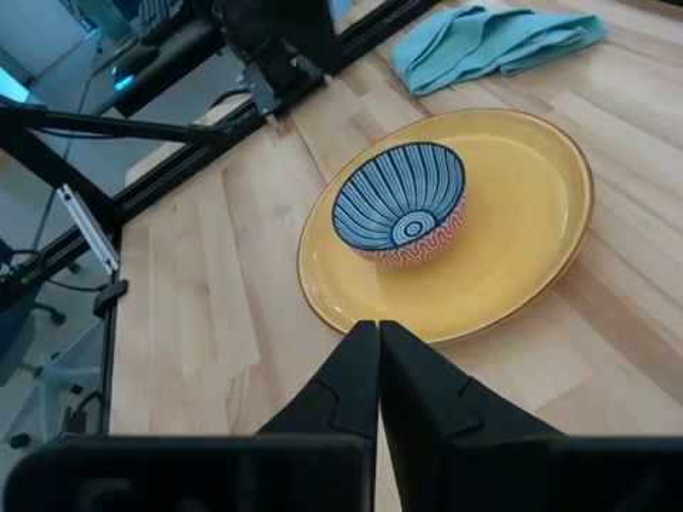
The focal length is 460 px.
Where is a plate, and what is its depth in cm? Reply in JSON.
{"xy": [450, 296], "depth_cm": 37.1}
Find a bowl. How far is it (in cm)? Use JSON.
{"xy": [400, 206], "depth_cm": 42.8}
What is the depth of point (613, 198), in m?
0.363
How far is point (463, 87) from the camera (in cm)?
54.0
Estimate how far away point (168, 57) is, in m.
1.003
